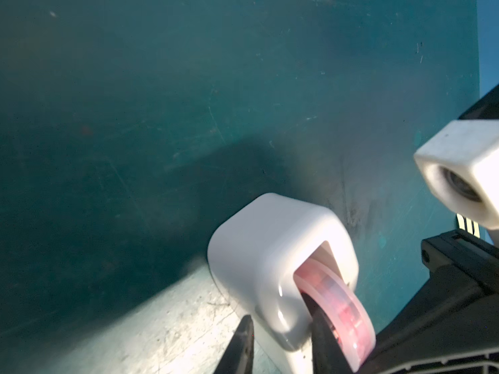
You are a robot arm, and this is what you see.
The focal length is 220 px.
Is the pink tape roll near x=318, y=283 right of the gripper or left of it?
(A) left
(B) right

B

